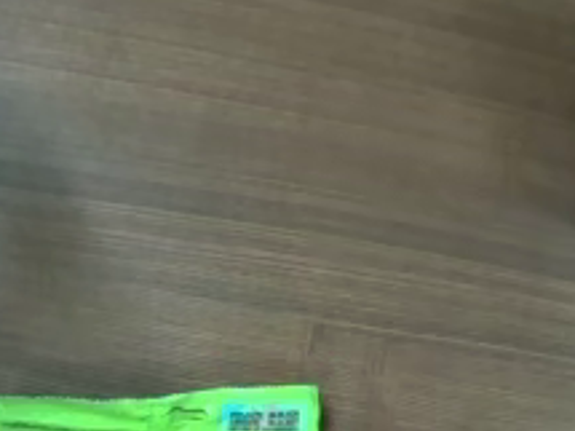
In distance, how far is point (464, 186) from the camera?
0.470 meters

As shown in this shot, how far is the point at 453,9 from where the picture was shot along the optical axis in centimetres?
51.1

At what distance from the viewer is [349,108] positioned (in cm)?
47.5

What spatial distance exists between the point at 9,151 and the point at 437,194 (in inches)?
8.72

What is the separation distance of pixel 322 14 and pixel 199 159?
0.115 m

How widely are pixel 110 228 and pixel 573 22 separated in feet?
0.991

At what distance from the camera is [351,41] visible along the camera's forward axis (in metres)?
0.491

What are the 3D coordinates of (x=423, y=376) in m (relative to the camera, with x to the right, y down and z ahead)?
(0.068, 0.080, 0.428)

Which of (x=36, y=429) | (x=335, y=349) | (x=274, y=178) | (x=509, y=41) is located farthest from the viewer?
(x=509, y=41)

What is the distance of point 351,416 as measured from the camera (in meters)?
0.415

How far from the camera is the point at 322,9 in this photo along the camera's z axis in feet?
1.626

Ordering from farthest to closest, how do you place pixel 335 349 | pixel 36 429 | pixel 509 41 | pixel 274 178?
pixel 509 41 → pixel 274 178 → pixel 335 349 → pixel 36 429

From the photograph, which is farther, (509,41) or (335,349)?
(509,41)

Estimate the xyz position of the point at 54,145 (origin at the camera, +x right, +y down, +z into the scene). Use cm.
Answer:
(-11.6, -3.5, 44.0)

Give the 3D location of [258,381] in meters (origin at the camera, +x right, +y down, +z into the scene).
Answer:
(-0.014, 0.079, 0.414)

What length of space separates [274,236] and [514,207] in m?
0.134

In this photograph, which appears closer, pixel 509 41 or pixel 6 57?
pixel 6 57

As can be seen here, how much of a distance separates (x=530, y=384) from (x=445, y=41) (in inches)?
7.87

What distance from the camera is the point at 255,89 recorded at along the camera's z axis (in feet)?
1.541

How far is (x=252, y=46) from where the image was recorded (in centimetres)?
47.9

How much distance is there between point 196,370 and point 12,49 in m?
0.193

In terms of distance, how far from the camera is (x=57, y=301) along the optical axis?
0.412 metres

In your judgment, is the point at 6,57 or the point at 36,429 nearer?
the point at 36,429
